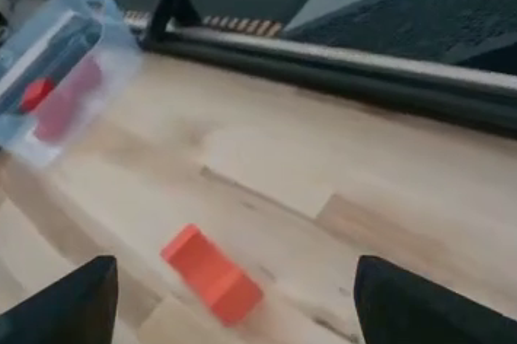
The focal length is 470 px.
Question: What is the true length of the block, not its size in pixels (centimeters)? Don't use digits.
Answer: seven centimetres

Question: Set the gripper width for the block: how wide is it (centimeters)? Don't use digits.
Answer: three centimetres

